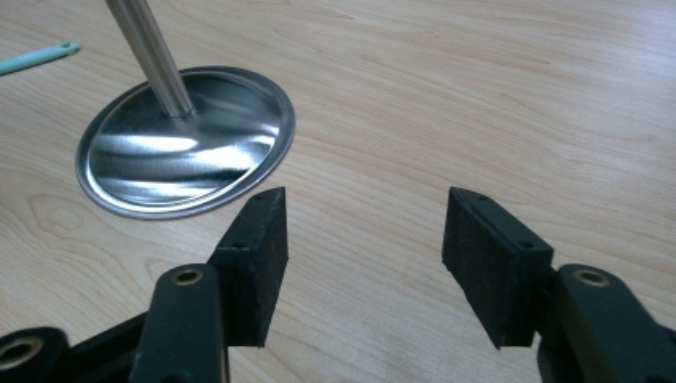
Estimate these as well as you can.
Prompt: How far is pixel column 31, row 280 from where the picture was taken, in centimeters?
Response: Around 17.9 cm

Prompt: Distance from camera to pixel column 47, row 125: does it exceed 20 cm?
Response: Yes

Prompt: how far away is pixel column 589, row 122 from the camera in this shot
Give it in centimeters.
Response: Around 23.6 cm

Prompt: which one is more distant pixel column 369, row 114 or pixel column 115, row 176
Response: Pixel column 369, row 114

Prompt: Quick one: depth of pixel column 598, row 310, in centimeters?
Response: Around 5.8 cm

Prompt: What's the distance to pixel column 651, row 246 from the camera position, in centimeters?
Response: Around 18.0 cm

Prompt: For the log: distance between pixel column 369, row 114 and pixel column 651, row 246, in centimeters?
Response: Around 17.8 cm

